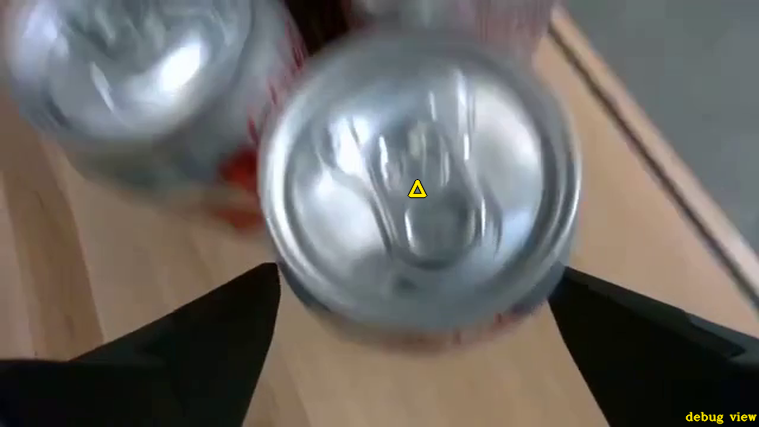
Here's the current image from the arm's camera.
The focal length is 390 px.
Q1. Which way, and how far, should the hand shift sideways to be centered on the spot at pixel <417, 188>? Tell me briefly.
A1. Probably 0.5 cm to the left.

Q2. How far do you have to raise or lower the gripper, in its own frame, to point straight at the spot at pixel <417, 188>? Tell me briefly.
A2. Approximately 3.5 cm up.

